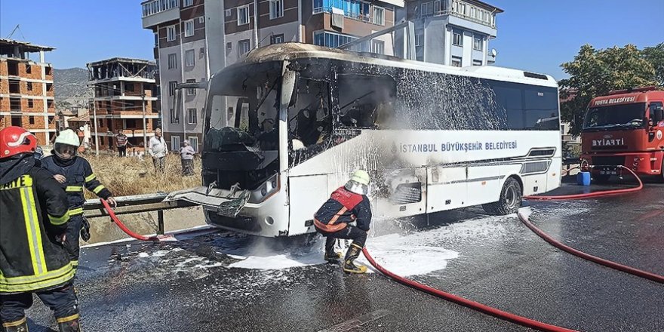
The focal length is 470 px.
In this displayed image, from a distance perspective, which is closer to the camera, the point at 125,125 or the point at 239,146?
the point at 239,146

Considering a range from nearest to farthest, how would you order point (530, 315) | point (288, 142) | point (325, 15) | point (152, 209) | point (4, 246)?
point (4, 246)
point (530, 315)
point (288, 142)
point (152, 209)
point (325, 15)

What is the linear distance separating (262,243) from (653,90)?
14.0 m

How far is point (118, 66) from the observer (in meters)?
77.5

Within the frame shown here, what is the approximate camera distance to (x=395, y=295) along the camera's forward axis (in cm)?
516

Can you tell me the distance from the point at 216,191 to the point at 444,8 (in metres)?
37.7

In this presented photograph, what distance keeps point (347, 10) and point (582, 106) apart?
16997mm

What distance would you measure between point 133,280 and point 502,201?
7259mm

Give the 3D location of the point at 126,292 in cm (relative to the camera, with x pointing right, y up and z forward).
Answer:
(-233, -143, 533)

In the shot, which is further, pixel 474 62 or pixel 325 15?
pixel 474 62

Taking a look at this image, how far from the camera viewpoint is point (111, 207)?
24.0 feet

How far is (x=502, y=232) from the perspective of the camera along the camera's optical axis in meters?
8.41

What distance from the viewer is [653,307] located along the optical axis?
4.73m

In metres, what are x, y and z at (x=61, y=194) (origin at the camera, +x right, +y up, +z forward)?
(-2.05, -0.21, 3.57)

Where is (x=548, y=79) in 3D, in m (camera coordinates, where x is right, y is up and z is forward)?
(5.07, 2.03, 11.05)

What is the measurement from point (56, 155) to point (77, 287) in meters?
1.56

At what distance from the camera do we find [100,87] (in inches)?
3078

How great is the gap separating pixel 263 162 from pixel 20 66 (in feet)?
265

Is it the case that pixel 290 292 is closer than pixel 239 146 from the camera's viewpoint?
Yes

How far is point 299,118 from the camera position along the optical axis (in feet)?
22.3

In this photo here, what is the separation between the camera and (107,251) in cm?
724

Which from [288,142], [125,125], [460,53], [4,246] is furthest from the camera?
[125,125]

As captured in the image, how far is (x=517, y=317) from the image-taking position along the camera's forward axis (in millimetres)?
4348
